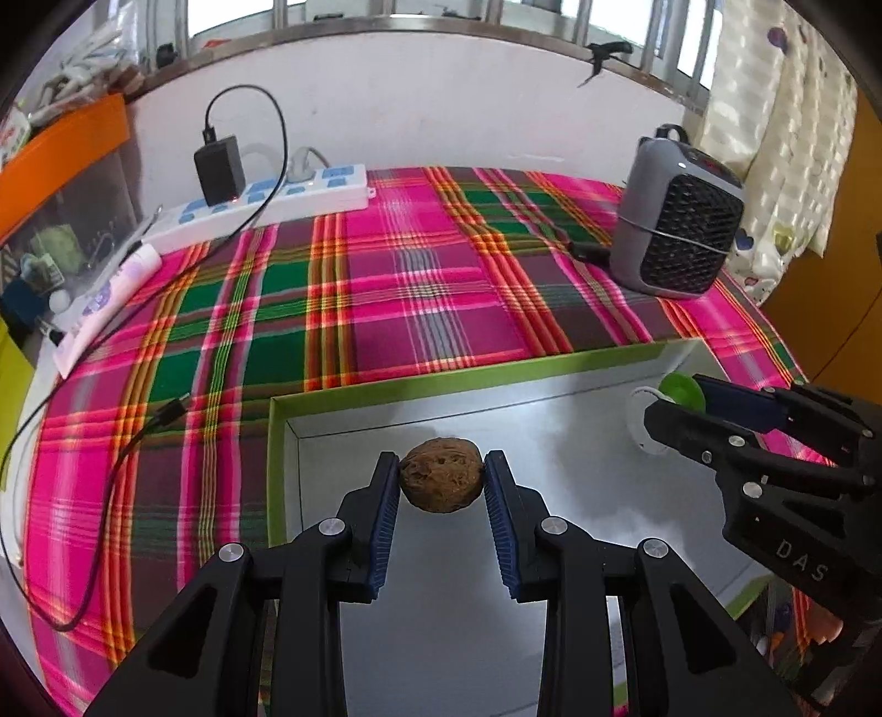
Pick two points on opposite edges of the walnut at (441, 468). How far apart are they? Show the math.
Physical span ≈ 2.6 cm
Edge pixels: (441, 437), (441, 513)
Span in the image = 513 - 437 = 76 px
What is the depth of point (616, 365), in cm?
16.3
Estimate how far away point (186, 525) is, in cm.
11.6
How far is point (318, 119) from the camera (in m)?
0.326
